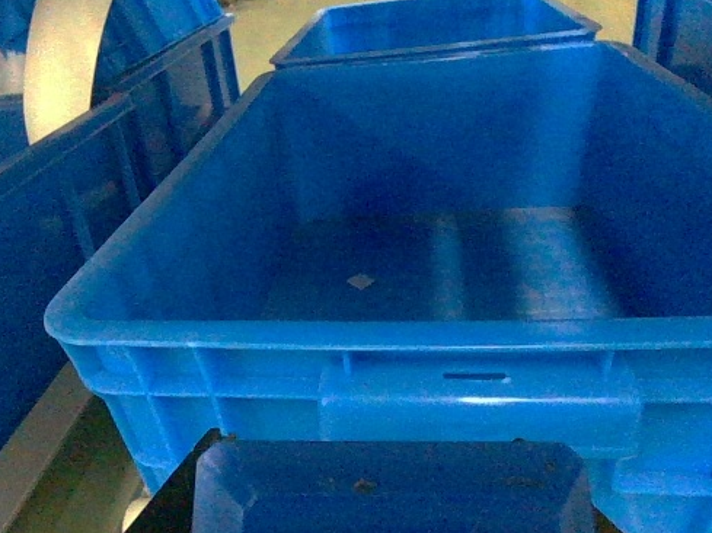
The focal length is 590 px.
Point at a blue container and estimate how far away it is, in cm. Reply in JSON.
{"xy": [507, 15], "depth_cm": 86.1}
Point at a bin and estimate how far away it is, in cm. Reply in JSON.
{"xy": [507, 243], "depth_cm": 54.2}
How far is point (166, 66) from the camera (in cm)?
68.9
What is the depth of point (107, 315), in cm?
24.5
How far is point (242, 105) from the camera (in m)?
0.47
